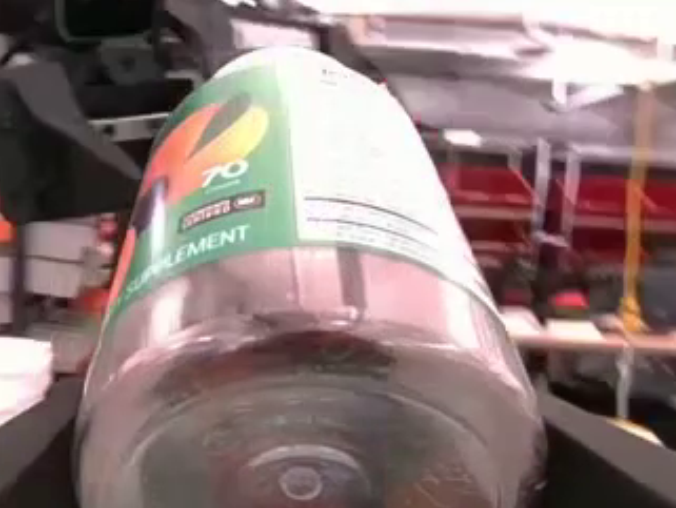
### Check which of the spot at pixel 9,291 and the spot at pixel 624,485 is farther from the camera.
The spot at pixel 9,291.

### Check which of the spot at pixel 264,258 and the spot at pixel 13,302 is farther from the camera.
The spot at pixel 13,302.

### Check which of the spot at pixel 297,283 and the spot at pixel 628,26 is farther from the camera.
The spot at pixel 628,26.

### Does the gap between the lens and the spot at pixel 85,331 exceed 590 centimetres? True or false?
False.

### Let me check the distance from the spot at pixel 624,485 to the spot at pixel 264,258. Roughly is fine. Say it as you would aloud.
Five centimetres.

